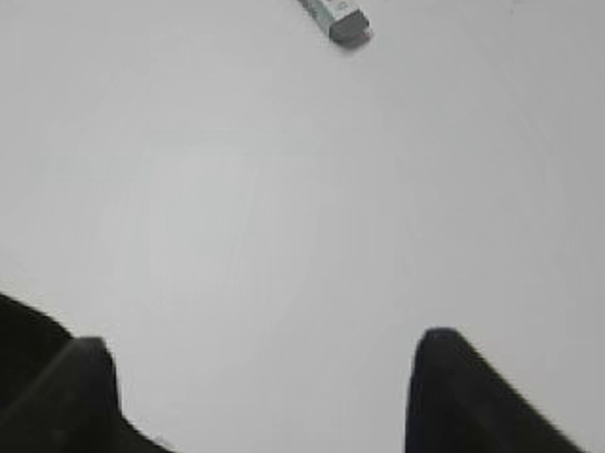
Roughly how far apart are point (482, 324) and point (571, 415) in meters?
0.044

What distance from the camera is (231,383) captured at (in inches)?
13.45

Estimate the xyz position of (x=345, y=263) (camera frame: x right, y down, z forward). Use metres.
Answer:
(0.016, 0.014, 0.359)

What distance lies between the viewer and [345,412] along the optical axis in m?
0.339

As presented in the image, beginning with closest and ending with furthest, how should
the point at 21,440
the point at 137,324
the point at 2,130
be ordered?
1. the point at 21,440
2. the point at 137,324
3. the point at 2,130

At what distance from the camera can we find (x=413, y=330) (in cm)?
35.0

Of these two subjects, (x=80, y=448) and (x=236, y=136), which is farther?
(x=236, y=136)

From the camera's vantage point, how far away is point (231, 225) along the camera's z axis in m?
0.364

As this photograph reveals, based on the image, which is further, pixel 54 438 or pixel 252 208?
pixel 252 208

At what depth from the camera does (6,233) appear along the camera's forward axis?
1.187 feet

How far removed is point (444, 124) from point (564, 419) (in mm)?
124

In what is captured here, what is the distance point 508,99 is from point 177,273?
0.501ft

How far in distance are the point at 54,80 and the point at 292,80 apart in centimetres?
9.9

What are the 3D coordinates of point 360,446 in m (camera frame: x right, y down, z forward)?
(0.021, 0.078, 0.334)

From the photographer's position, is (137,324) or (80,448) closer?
(80,448)

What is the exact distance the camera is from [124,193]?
0.368 meters

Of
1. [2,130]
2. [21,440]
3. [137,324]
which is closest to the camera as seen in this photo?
[21,440]

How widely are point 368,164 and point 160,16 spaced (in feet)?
0.366

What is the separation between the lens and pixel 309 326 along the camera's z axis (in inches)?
13.77

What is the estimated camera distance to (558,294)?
0.356m

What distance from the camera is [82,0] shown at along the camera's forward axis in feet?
1.314

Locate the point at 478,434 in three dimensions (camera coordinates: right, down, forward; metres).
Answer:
(0.017, 0.020, 0.092)

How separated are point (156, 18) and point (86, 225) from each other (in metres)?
0.098
